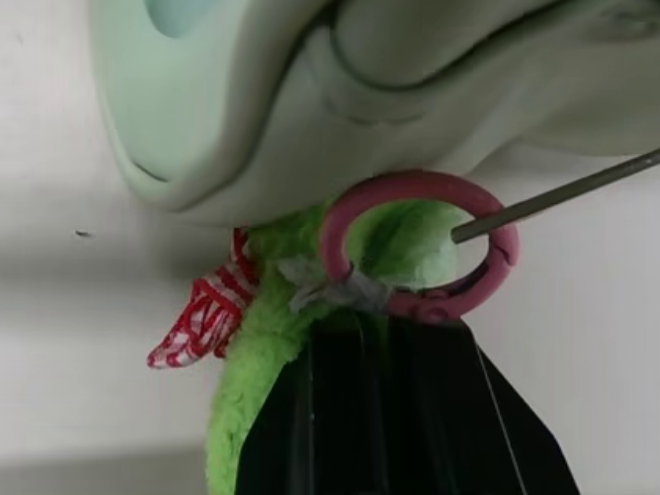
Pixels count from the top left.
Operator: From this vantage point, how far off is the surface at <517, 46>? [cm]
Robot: It's about 6.3 centimetres away.
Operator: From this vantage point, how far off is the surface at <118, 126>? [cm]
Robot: It's about 10.3 centimetres away.
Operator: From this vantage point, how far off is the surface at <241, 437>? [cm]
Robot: It's about 9.1 centimetres away.
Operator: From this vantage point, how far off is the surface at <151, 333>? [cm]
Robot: It's about 10.5 centimetres away.
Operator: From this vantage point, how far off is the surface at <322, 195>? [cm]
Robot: It's about 8.4 centimetres away.
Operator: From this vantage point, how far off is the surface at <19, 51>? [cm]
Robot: It's about 10.4 centimetres away.
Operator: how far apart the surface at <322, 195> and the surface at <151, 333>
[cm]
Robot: It's about 4.2 centimetres.
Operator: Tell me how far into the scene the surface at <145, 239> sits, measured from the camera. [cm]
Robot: About 10.6 centimetres from the camera.
